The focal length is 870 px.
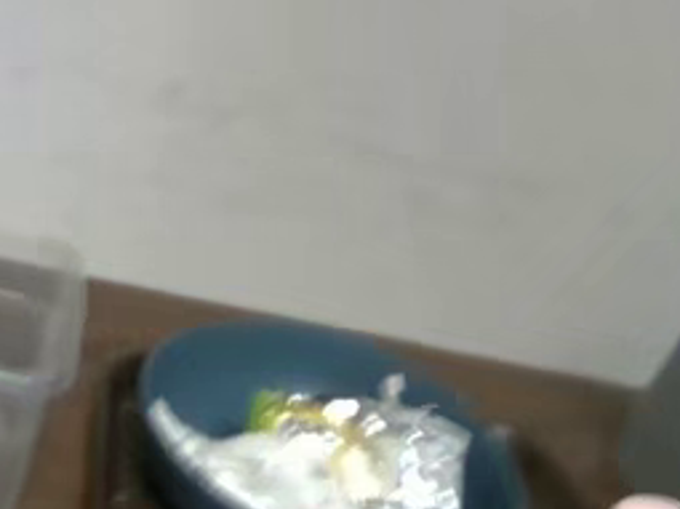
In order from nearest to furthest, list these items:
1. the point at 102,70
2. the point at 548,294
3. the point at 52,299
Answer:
the point at 52,299
the point at 102,70
the point at 548,294

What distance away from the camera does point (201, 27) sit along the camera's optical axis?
0.566 m

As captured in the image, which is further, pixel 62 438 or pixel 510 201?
pixel 510 201

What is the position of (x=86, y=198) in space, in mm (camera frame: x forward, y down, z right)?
(590, -40, -178)

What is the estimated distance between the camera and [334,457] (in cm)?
43.8

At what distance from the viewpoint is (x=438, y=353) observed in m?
0.712

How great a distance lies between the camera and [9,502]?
0.345m

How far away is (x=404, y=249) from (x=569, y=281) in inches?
5.59

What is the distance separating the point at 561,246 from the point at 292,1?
28.8 centimetres

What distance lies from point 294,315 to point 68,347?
343mm

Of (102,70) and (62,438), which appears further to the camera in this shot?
(102,70)

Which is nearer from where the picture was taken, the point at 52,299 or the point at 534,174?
the point at 52,299

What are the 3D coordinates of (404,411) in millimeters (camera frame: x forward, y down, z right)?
(487, 86, 33)

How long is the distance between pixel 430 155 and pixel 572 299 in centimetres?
18.1

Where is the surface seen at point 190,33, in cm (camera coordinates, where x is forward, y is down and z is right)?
(56.5, -14.5, -9.9)

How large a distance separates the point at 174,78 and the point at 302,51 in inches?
3.44

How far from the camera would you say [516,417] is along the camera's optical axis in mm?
654

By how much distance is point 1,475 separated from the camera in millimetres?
330

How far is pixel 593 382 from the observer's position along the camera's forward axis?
0.763m

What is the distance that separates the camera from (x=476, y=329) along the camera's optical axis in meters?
0.722

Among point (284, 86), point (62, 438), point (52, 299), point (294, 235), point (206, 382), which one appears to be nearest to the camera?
point (52, 299)

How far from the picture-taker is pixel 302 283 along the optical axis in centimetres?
66.4

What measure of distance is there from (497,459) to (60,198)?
0.331 m
